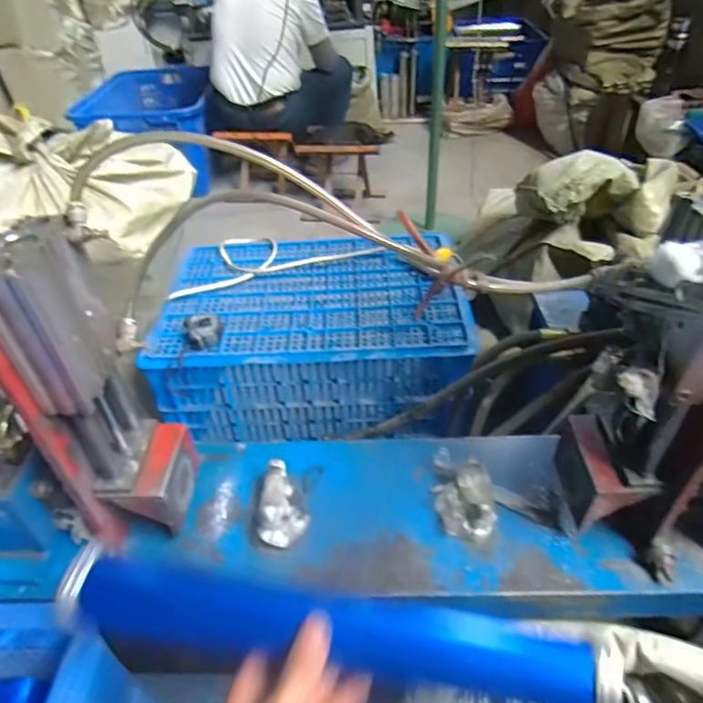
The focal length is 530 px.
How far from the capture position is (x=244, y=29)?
1.854m

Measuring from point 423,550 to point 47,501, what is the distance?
38.3 centimetres

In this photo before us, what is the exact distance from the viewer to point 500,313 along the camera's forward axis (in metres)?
1.268

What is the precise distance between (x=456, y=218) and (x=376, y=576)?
1.574 metres

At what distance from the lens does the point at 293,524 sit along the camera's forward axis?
1.874 ft

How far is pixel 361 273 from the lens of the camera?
113.1cm

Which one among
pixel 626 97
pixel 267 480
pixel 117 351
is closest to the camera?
pixel 117 351

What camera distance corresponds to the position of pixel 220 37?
1.882 meters

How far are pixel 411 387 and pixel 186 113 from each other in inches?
67.52

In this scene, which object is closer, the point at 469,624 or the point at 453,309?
the point at 469,624

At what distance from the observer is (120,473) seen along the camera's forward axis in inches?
20.06

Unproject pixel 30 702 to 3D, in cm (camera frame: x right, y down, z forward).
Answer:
(-34.4, 37.7, 56.7)

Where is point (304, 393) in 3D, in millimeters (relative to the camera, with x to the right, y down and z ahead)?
(-91, 80, 1023)

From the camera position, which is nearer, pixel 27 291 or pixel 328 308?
pixel 27 291

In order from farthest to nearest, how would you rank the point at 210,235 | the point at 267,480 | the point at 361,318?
the point at 210,235 > the point at 361,318 > the point at 267,480

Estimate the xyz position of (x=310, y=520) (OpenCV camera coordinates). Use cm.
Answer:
(-4.5, 18.7, 58.3)

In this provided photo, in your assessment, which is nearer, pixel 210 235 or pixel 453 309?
pixel 453 309

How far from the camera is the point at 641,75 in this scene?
7.046ft

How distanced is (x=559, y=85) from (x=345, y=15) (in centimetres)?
105.1

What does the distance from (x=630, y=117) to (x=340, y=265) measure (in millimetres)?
1645

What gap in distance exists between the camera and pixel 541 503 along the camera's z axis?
1.906ft

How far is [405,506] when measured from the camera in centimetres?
58.3

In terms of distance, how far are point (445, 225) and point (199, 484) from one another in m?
1.506
